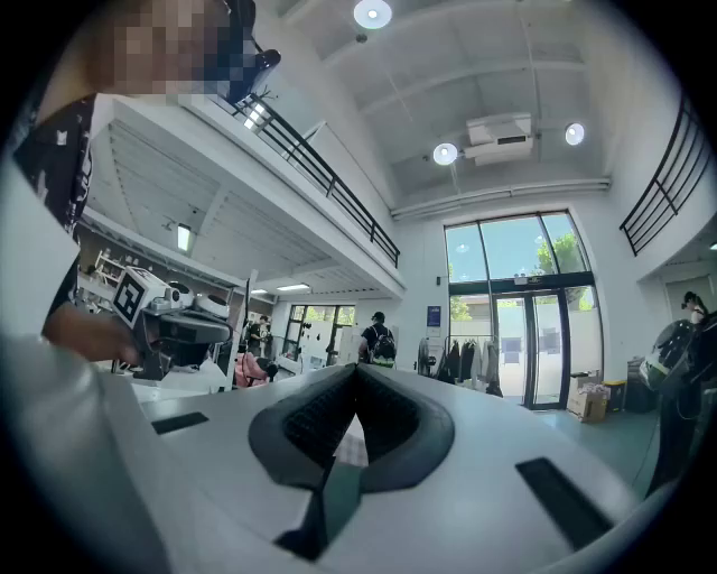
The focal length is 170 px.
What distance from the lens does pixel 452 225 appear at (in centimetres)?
438.7

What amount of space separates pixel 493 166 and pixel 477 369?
5.073m

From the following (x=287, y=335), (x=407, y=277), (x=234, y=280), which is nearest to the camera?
(x=234, y=280)

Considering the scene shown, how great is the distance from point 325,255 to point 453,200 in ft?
11.748

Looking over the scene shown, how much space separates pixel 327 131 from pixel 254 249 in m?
2.876

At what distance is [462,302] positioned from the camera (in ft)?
12.039

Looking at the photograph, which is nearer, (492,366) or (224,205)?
(224,205)

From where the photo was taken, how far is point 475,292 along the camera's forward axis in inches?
138.96

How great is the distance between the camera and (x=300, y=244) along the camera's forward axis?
284.8 centimetres

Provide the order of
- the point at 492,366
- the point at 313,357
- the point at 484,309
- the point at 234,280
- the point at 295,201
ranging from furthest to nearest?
the point at 313,357 → the point at 484,309 → the point at 492,366 → the point at 295,201 → the point at 234,280

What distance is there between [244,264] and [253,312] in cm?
301.5

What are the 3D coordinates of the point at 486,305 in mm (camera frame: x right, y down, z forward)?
(2972, 491, 3320)

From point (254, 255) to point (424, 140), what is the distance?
4898mm

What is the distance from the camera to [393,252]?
14.771ft

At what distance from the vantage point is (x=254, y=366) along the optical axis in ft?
10.161

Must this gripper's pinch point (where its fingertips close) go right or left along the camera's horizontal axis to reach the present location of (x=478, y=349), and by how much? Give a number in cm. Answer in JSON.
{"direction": "right", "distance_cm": 238.1}

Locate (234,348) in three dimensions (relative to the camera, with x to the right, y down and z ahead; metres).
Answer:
(-1.031, 0.538, 1.190)

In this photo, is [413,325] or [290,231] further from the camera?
[413,325]

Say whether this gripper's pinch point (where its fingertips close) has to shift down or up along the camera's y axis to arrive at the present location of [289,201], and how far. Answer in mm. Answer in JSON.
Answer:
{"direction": "up", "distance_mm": 946}

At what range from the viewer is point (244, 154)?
1193 mm

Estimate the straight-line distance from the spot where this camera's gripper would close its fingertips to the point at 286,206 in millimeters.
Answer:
1887

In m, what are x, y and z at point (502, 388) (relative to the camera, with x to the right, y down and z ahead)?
(3.030, 2.182, 2.547)

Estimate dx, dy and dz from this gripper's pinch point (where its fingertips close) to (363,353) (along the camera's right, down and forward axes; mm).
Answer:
(97, 980, 2294)

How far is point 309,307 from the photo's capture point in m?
6.419

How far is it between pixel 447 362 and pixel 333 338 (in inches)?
138.12

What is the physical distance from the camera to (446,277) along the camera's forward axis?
3826 mm
